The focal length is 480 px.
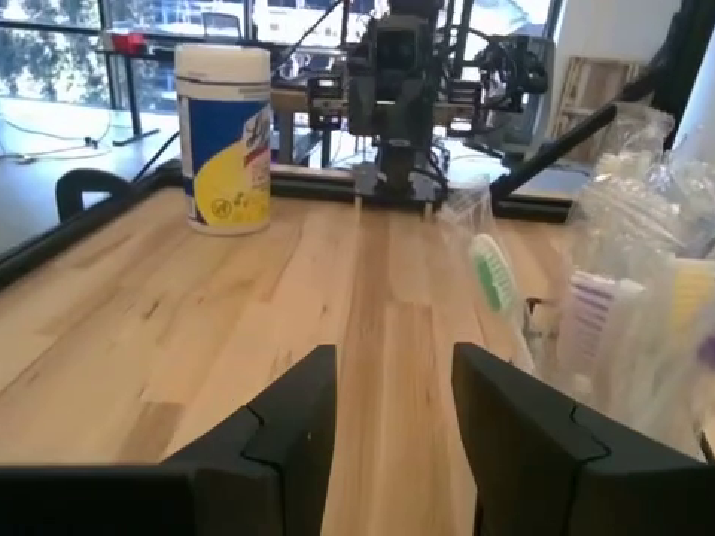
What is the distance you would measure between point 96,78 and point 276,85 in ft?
11.24

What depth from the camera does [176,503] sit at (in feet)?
0.11

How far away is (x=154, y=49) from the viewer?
418.8cm

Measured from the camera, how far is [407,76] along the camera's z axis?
48.4 cm

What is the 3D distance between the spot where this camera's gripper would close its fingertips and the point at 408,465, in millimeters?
214

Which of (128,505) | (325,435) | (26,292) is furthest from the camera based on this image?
(26,292)

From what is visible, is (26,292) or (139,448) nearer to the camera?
(139,448)

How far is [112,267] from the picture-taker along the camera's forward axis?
503 mm

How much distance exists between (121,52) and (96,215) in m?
4.29

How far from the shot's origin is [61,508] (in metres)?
0.04

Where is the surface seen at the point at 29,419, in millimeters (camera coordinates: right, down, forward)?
(-211, 97, 305)

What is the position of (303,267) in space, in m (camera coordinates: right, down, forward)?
(-0.060, -0.001, 0.535)

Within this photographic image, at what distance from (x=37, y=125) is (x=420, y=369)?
16.342ft

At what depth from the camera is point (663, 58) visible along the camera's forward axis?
2.094ft

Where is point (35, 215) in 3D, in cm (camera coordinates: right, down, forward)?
(-185.4, -30.4, 274.4)

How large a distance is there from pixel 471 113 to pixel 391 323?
0.23 meters

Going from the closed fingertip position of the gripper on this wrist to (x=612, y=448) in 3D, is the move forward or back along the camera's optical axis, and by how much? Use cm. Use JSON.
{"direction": "back", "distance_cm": 4.8}

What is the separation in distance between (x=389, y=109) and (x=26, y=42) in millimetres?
5370

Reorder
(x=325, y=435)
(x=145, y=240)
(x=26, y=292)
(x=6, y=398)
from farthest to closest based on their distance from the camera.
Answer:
(x=145, y=240), (x=26, y=292), (x=6, y=398), (x=325, y=435)

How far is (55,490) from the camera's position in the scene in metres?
0.03

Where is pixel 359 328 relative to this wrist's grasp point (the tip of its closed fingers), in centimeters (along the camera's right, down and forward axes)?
(-0.8, 3.4, 32.3)

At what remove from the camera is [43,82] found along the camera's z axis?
15.062 ft

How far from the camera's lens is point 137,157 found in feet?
12.51

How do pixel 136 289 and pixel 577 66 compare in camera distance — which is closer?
pixel 136 289

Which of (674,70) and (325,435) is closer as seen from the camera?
(325,435)

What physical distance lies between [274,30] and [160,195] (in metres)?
4.06

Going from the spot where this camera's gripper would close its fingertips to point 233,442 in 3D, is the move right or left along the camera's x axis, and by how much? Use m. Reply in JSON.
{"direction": "left", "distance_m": 0.026}
